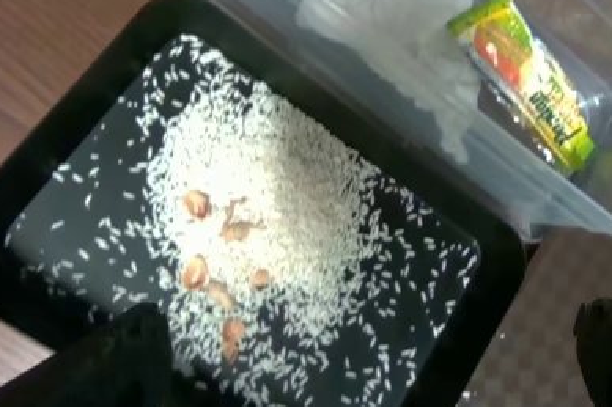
the black rice tray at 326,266 lateral side vs the fingertips = left
the black rice tray approach depth from the gripper tips = 0.18 metres
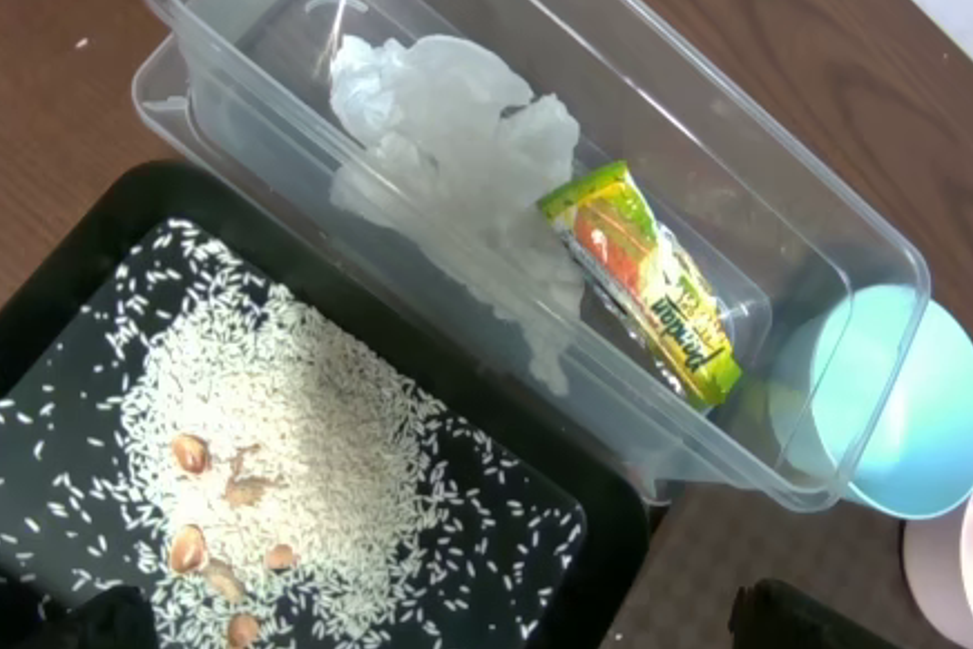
the cup at 918,471 lateral side vs the fingertips = right
the cup at 918,471 approach depth from the gripper tips = 0.25 metres
